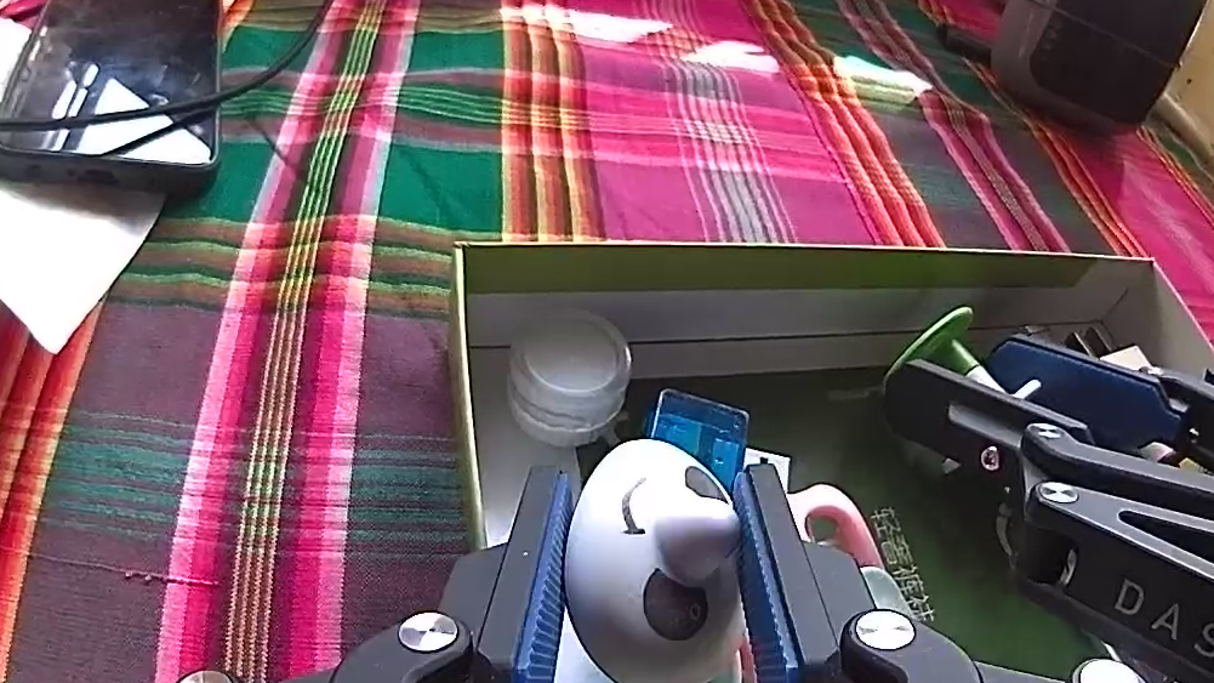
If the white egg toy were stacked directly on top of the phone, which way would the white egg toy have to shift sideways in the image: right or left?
Left

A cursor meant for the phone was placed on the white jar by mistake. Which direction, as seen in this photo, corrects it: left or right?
Left

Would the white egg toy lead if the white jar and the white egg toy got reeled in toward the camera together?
Yes

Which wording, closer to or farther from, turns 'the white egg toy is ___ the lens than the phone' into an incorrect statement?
Farther from

